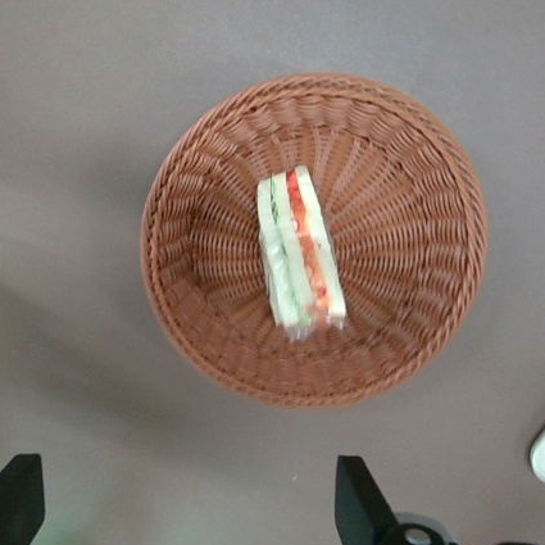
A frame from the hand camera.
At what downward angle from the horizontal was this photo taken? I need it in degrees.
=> 73 degrees
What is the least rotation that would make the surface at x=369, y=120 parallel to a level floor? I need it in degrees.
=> 58 degrees
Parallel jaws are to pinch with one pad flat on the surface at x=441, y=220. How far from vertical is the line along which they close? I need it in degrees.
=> 61 degrees
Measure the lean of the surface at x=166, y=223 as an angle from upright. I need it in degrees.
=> 23 degrees
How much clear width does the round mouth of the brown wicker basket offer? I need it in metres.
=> 0.27 m
